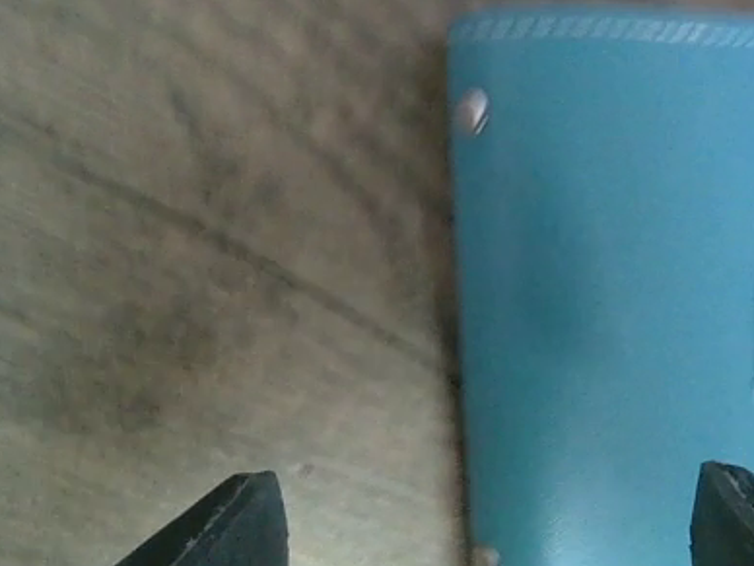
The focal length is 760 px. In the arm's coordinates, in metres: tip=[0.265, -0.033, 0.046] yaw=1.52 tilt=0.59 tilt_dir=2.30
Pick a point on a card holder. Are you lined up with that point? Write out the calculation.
Card holder: at (665, 170)
Where the gripper would land: (396, 436)
Gap right in the image ~ 0.038 m
Gap up in the image ~ 0.044 m
Image right, in the arm's axes = (cos(yaw), sin(yaw)) = (cos(1.52), sin(1.52)) = (0.051, 0.999)
Image up, in the arm's axes = (-sin(yaw), cos(yaw)) = (-0.999, 0.051)
Move = gap right * image right + gap up * image up = 0.038 * (0.051, 0.999) + 0.044 * (-0.999, 0.051) = (-0.042, 0.040) m
New position = tip + move = (0.265, -0.033) + (-0.042, 0.040) = (0.223, 0.007) m
Length of the move = sqrt((-0.042)**2 + 0.040**2) = 0.058 m
Lined up (within 0.02 m)? 0.058 >= 0.02, so no
